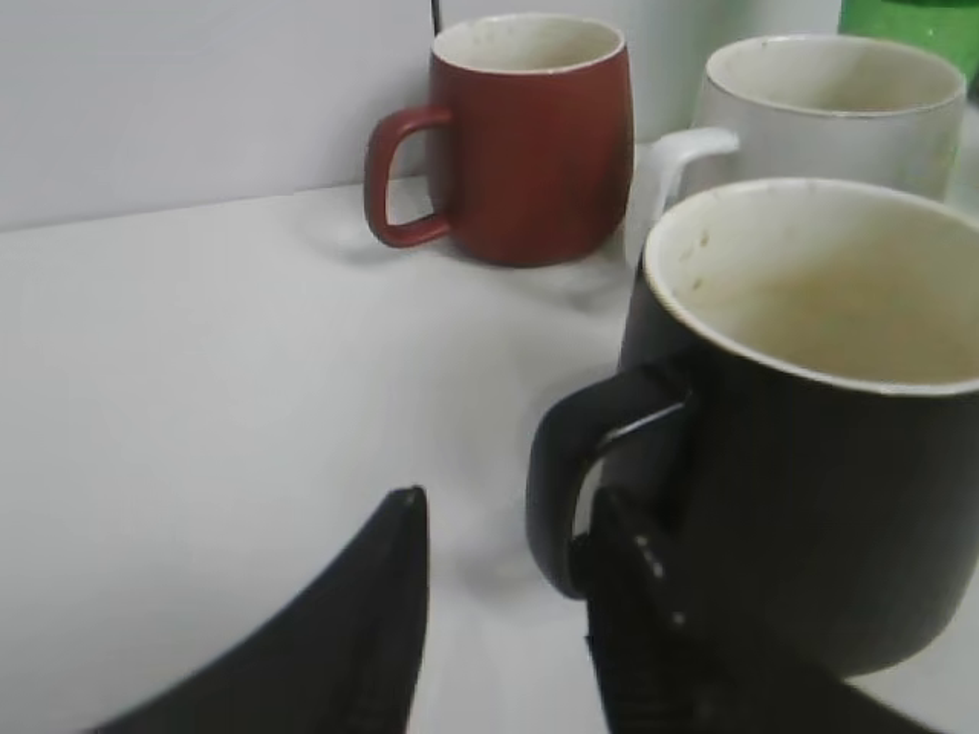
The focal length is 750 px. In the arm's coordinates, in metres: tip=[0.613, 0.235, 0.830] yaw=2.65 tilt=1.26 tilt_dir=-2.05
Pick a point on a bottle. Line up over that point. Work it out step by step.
Bottle: pixel (939, 26)
Spot straight below the gripper: below the image
Gap right in the image ≈ 0.163 m
Gap up in the image ≈ 0.225 m
Image right, in the arm's axes = (cos(yaw), sin(yaw)) = (cos(2.65), sin(2.65)) = (-0.882, 0.472)
Image up, in the arm's axes = (-sin(yaw), cos(yaw)) = (-0.472, -0.882)
Move = gap right · image right + gap up · image up = 0.163 · (-0.882, 0.472) + 0.225 · (-0.472, -0.882) = (-0.250, -0.122) m
Goal = tip + move = (0.613, 0.235) + (-0.250, -0.122) = (0.363, 0.113) m
Distance to move = √((-0.250)² + (-0.122)²) = 0.278 m
Already lined up (within 0.02 m)? 0.278 ≥ 0.02, so no
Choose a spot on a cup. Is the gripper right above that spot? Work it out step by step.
Cup: pixel (528, 110)
Spot straight below the gripper: below the image
Gap right in the image ≈ 0.010 m
Gap up in the image ≈ 0.198 m
Image right, in the arm's axes = (cos(yaw), sin(yaw)) = (cos(2.65), sin(2.65)) = (-0.882, 0.472)
Image up, in the arm's axes = (-sin(yaw), cos(yaw)) = (-0.472, -0.882)
Move = gap right · image right + gap up · image up = 0.010 · (-0.882, 0.472) + 0.198 · (-0.472, -0.882) = (-0.102, -0.170) m
Goal = tip + move = (0.613, 0.235) + (-0.102, -0.170) = (0.511, 0.065) m
Distance to move = √((-0.102)² + (-0.170)²) = 0.198 m
Lined up (within 0.02 m)? 0.198 ≥ 0.02, so no
